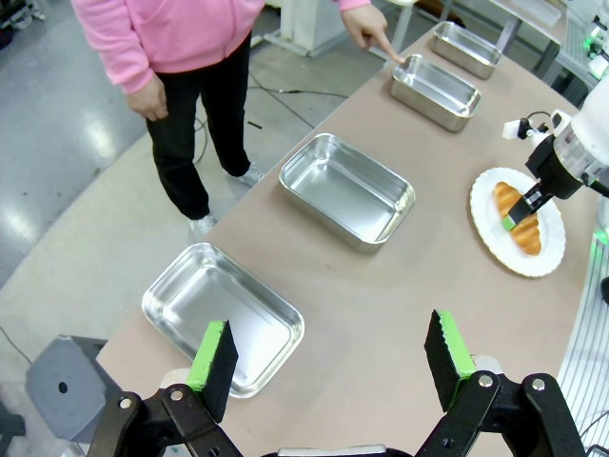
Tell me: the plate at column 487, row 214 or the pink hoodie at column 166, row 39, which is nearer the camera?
The plate

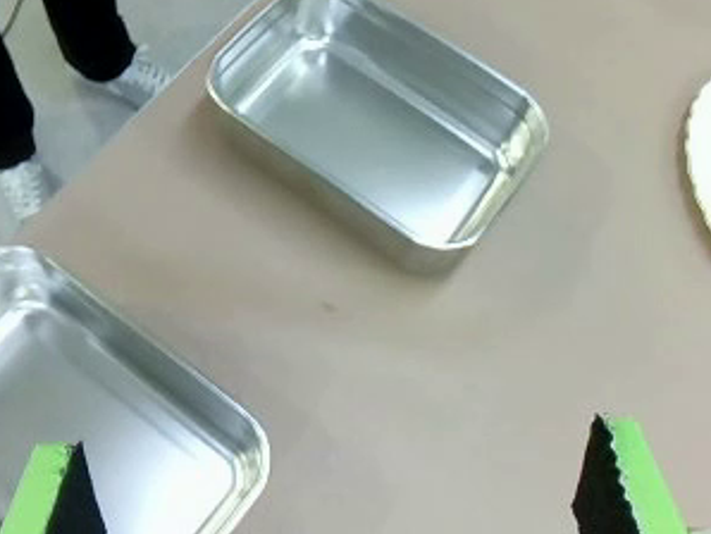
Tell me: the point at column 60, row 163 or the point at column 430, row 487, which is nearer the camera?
The point at column 430, row 487

